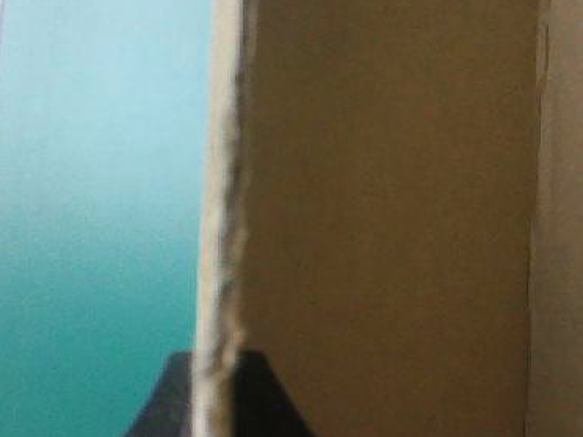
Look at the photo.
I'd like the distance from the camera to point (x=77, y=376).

17.3 inches

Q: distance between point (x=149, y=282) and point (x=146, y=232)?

1.1 inches

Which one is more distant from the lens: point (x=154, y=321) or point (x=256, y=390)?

Point (x=154, y=321)

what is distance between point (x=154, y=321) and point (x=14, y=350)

4.7 inches

